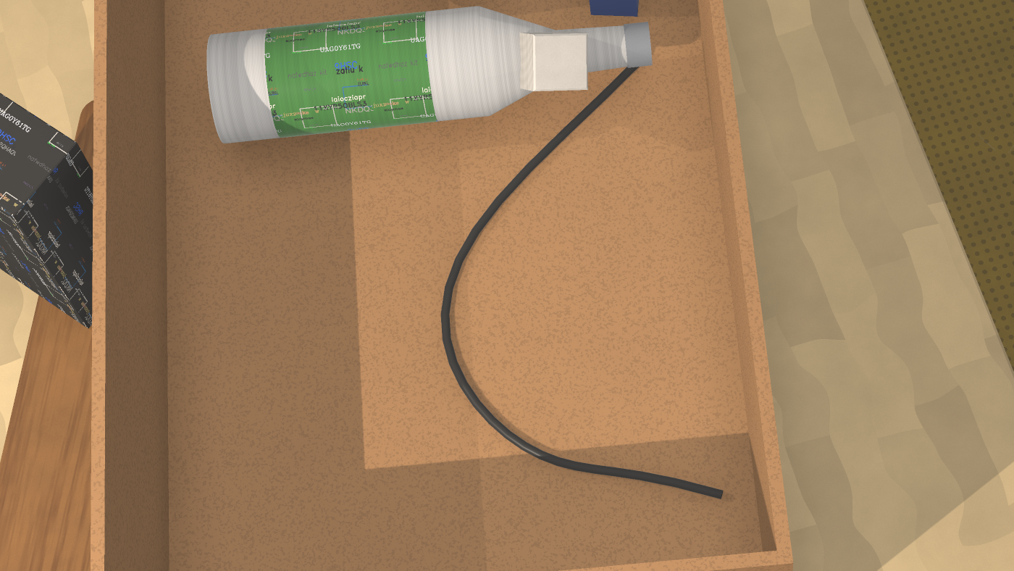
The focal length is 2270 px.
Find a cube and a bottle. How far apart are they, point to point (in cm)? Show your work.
Cube: at (553, 61), depth ≈ 150.8 cm
Bottle: at (384, 71), depth ≈ 153.1 cm
Offset in the image plane ≈ 11.4 cm
Depth offset = 153.1 - 150.8 = 2.3 cm
Straight-line distance = √(offset in the image plane² + depth offset²) = √(11.4² + 2.3²) = 11.6 cm
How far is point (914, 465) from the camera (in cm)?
146.4
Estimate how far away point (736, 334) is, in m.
1.50
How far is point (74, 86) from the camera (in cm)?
163.6
